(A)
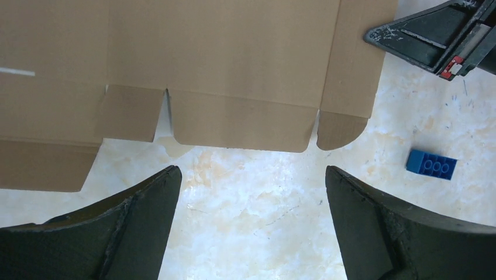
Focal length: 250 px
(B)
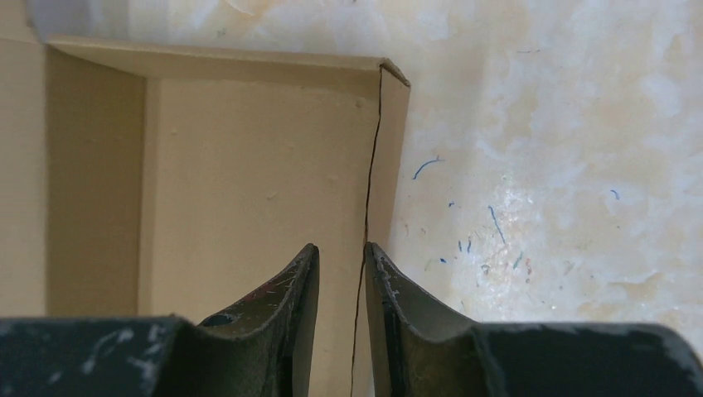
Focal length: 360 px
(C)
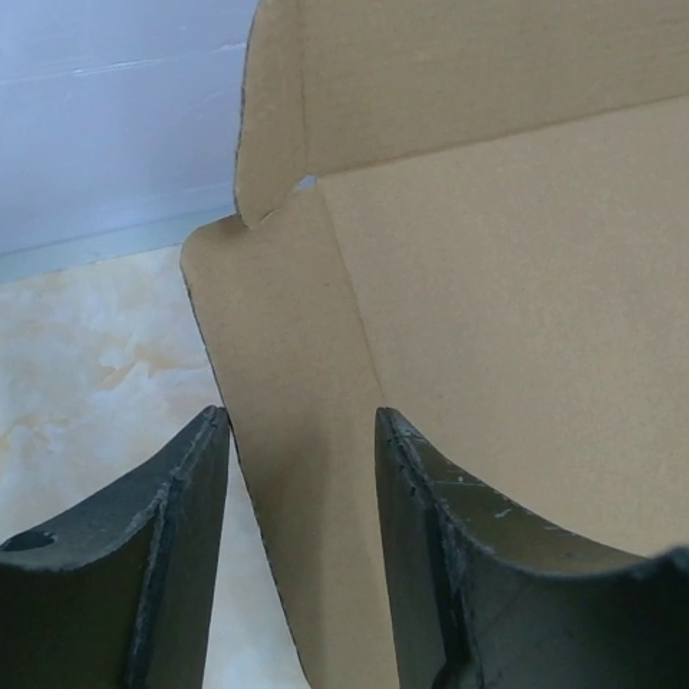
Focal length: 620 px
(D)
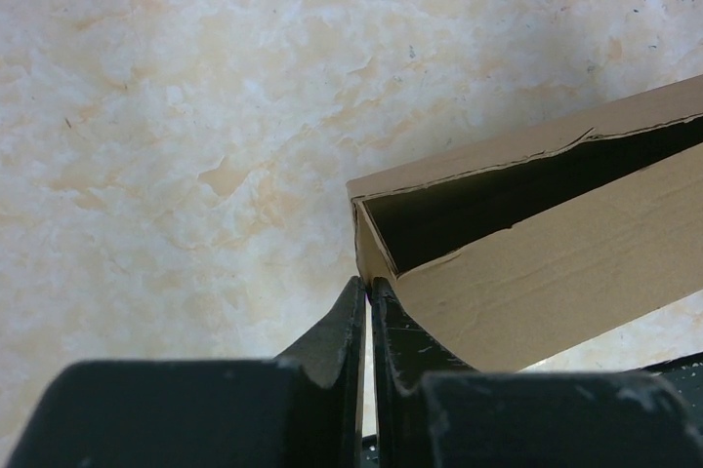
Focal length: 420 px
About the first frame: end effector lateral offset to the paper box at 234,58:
left: 2.0cm
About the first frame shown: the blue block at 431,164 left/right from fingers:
right: 25.0cm
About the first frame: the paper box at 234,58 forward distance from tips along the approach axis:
16.8cm
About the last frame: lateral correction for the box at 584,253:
right: 9.2cm
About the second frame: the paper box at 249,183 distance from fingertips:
11.1cm
